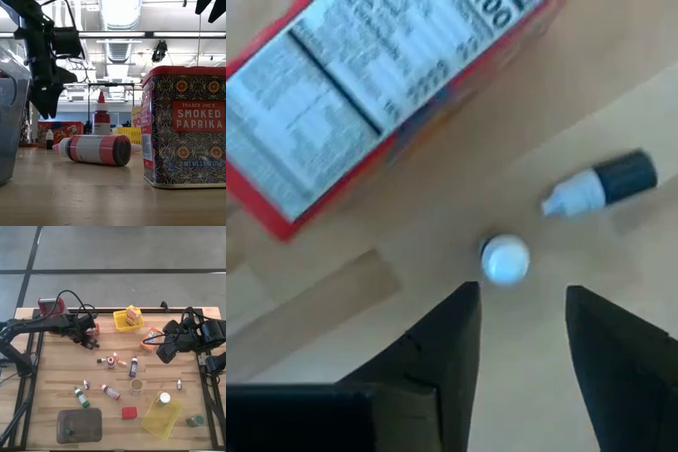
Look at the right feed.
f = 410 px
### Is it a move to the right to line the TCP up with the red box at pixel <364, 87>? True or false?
False

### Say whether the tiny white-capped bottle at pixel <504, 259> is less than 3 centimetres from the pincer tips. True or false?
False

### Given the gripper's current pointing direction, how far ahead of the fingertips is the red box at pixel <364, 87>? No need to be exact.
The axial distance from the jaws to the red box at pixel <364, 87> is 1 centimetre.

